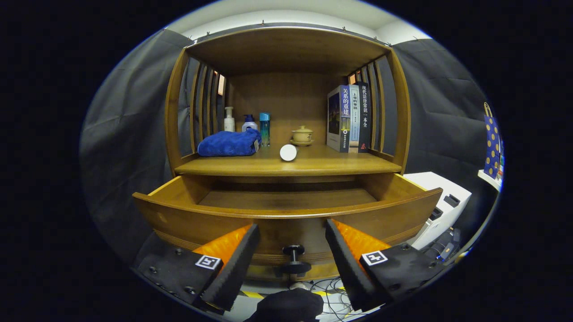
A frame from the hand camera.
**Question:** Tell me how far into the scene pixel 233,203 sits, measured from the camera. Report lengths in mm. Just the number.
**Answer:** 377

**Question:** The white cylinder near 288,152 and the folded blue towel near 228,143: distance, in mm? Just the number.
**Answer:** 188

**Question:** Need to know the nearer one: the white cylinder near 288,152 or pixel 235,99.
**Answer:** white cylinder near 288,152

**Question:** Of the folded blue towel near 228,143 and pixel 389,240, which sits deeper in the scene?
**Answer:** folded blue towel near 228,143

